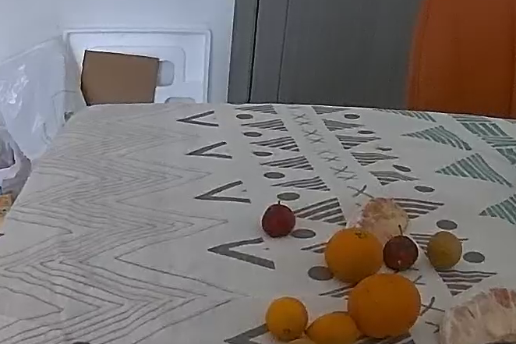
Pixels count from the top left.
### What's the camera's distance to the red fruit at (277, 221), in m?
0.424 m.

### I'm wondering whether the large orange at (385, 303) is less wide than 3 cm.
No.

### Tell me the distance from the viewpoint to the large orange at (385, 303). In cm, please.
Close to 33.1 cm.

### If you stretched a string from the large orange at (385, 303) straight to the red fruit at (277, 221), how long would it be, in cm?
12.3 cm or so.

